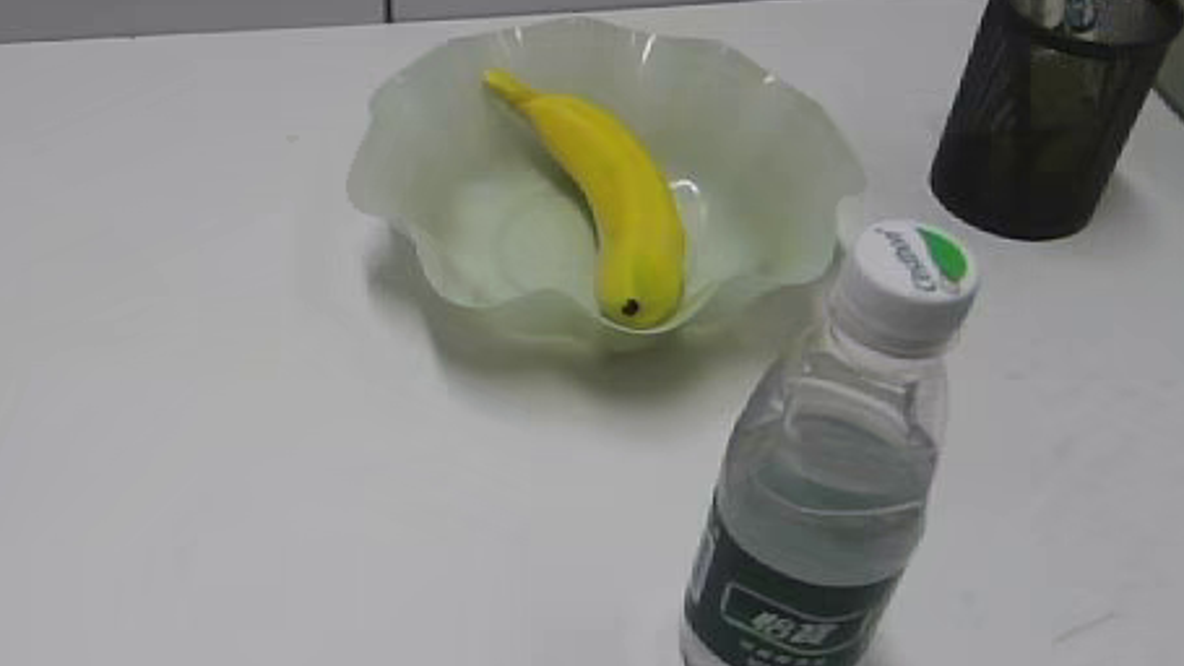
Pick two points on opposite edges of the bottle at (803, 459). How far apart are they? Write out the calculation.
True size ≈ 5.3 cm
Opposite edges: (732, 439), (927, 494)
Size in pixels = √((927 - 732)² + (494 - 439)²) = 203 px
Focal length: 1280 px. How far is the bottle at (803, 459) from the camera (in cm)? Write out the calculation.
Depth = focal length · true size / size in pixels = 1280 · 5.3 / 203 = 33.4 cm
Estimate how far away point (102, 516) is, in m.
0.453
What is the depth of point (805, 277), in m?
0.488
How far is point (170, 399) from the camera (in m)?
0.495
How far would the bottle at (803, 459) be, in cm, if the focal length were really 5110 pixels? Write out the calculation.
Depth = focal length · true size / size in pixels = 5110 · 5.3 / 203 = 133.4 cm
